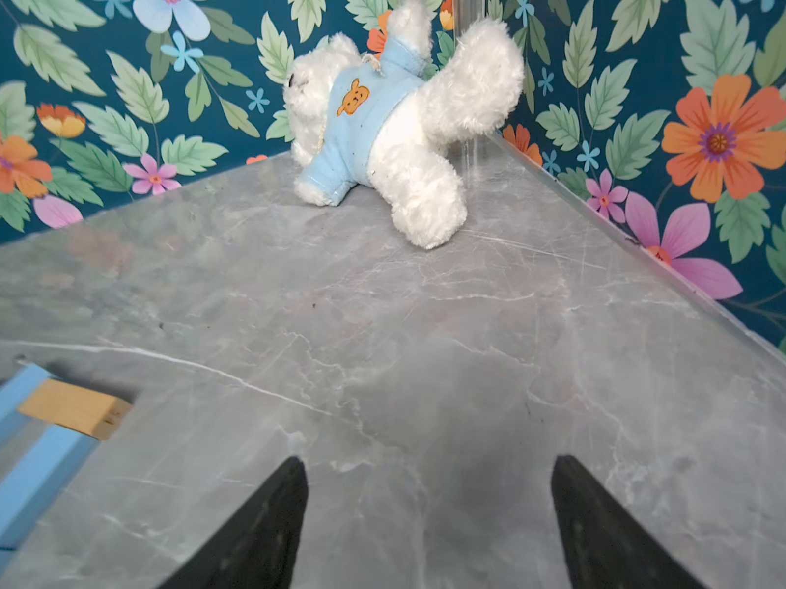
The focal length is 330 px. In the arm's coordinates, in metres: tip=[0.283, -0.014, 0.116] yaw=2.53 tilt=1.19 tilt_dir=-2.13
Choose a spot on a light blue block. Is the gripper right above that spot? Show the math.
Light blue block: at (31, 490)
Where the gripper would land: (451, 538)
Error right in the picture: about -0.257 m
Error up in the picture: about 0.023 m
Picture right, in the arm's axes = (cos(yaw), sin(yaw)) = (cos(2.53), sin(2.53)) = (-0.819, 0.574)
Picture up, in the arm's axes = (-sin(yaw), cos(yaw)) = (-0.574, -0.819)
Move = error right * picture right + error up * picture up = -0.257 * (-0.819, 0.574) + 0.023 * (-0.574, -0.819) = (0.197, -0.166) m
Goal = tip + move = (0.283, -0.014) + (0.197, -0.166) = (0.480, -0.180) m
Distance to move = sqrt(0.197^2 + (-0.166)^2) = 0.258 m
Lined up (within 0.02 m)? 0.258 >= 0.02, so no
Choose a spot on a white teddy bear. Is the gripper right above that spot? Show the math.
White teddy bear: at (391, 128)
Where the gripper would land: (451, 538)
Error right in the picture: about -0.030 m
Error up in the picture: about 0.295 m
Picture right, in the arm's axes = (cos(yaw), sin(yaw)) = (cos(2.53), sin(2.53)) = (-0.819, 0.574)
Picture up, in the arm's axes = (-sin(yaw), cos(yaw)) = (-0.574, -0.819)
Move = error right * picture right + error up * picture up = -0.030 * (-0.819, 0.574) + 0.295 * (-0.574, -0.819) = (-0.145, -0.259) m
Goal = tip + move = (0.283, -0.014) + (-0.145, -0.259) = (0.138, -0.273) m
Distance to move = sqrt((-0.145)^2 + (-0.259)^2) = 0.297 m
Lined up (within 0.02 m)? 0.297 >= 0.02, so no
